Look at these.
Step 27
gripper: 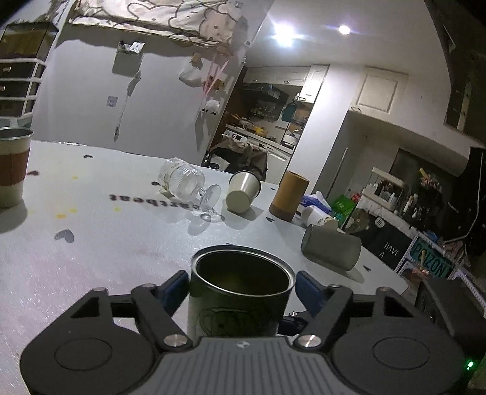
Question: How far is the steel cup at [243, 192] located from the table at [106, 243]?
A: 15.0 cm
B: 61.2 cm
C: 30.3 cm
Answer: C

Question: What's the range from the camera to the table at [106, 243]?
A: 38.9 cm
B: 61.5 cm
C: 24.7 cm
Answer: C

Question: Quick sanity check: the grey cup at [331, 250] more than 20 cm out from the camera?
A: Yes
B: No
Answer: A

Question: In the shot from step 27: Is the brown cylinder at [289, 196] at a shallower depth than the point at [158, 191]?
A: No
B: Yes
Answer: A

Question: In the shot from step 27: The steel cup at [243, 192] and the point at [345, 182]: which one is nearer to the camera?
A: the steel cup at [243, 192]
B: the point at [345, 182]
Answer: A

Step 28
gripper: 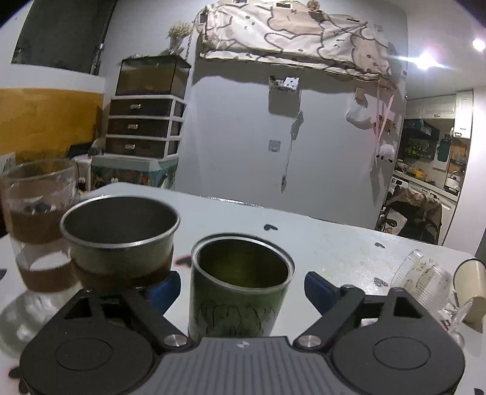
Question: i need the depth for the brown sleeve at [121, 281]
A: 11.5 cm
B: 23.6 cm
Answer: A

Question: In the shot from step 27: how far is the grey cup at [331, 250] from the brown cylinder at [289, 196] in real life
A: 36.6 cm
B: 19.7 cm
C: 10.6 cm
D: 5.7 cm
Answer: B

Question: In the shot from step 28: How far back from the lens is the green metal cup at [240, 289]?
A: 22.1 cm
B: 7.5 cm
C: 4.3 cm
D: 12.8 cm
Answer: D

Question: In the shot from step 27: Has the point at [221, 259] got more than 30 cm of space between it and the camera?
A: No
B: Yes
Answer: A

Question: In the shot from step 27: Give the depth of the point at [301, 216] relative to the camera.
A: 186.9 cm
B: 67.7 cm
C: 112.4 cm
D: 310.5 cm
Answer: B

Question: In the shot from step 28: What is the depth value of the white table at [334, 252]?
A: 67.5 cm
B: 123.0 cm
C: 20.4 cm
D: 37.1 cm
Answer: D

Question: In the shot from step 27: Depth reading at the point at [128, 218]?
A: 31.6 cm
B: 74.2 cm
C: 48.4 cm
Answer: A

